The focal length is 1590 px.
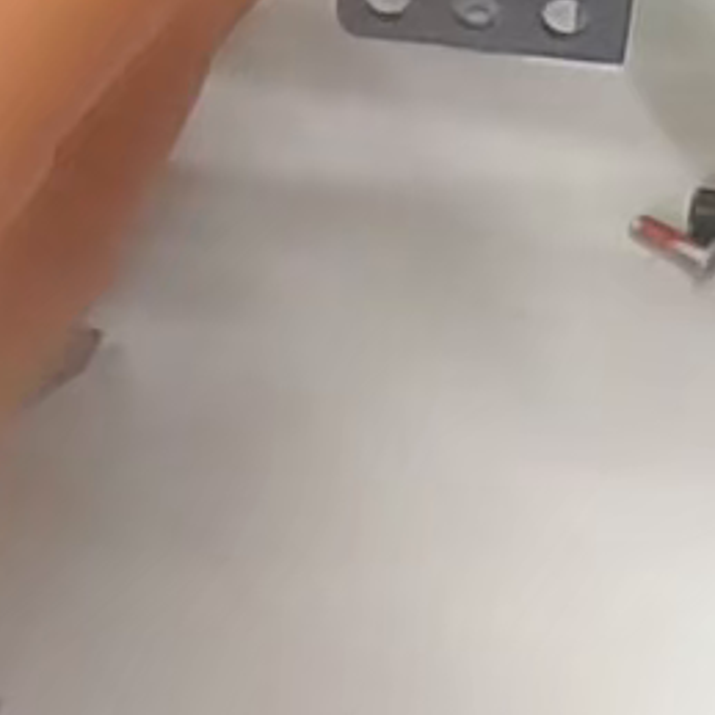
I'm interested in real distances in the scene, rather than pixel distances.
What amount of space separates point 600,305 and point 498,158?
2.6 centimetres

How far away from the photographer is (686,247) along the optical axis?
231 mm

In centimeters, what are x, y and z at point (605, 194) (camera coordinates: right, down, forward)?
(3.7, -2.4, 23.5)

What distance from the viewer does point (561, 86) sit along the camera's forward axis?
23.7 cm

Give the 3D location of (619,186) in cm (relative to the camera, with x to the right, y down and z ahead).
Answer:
(3.9, -2.5, 23.5)

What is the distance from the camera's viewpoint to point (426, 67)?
0.238m

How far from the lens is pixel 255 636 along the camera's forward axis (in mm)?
224

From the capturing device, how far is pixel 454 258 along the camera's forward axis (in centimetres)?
23.3

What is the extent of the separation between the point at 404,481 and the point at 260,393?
0.94 inches

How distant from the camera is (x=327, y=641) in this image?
0.736ft

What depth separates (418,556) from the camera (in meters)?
0.227

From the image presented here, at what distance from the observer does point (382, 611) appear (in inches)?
8.88

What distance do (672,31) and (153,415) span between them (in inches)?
3.71

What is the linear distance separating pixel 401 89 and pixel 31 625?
0.093m

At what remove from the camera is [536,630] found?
0.226 meters

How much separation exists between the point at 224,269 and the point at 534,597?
65 millimetres

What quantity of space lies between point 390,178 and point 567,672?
2.99 inches

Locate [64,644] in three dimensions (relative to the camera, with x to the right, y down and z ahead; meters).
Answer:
(-0.040, 0.040, 0.223)
